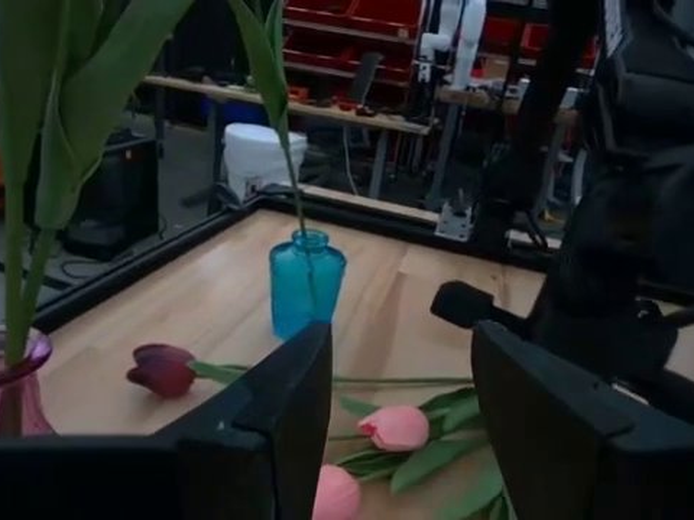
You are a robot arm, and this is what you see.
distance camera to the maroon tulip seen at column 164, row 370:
34.2 cm
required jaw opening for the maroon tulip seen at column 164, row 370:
4.4 cm
